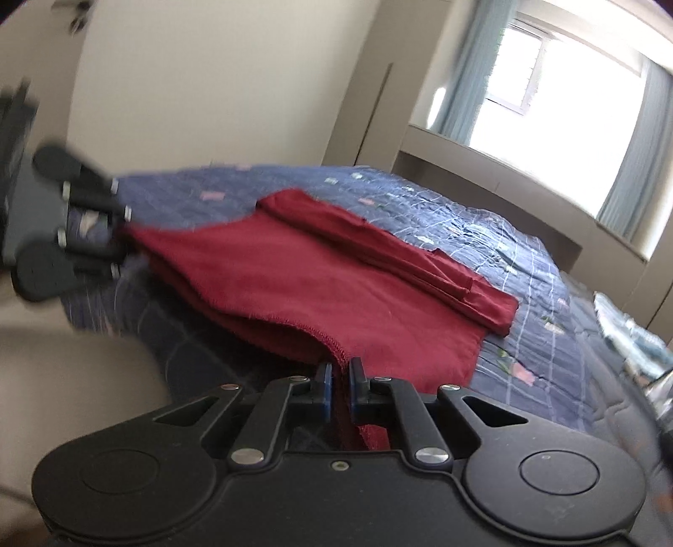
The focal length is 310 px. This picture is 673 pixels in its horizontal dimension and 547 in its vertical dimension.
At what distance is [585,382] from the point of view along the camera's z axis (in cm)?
37.7

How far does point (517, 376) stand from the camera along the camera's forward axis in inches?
14.07

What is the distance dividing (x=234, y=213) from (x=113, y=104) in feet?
3.35

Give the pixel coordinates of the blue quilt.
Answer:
[463, 211]

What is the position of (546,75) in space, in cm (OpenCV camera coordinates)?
(166.9, -173.8, 168.0)

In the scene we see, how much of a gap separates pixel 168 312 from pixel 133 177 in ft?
1.46

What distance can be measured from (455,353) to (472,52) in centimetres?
256.5

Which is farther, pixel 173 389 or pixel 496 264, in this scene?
pixel 496 264

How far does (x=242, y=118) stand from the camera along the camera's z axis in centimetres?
147.5

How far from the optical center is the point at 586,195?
177.9 centimetres

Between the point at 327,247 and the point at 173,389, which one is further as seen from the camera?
the point at 327,247

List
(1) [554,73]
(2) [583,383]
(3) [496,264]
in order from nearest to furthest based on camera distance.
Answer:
(2) [583,383] < (3) [496,264] < (1) [554,73]

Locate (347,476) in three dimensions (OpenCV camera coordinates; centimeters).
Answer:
(0.1, 3.5, 5.1)

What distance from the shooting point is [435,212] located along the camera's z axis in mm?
1109

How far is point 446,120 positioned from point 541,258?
163.4 centimetres

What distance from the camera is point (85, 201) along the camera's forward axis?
184 mm

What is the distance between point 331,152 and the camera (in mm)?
2229

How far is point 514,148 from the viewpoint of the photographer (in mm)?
2026
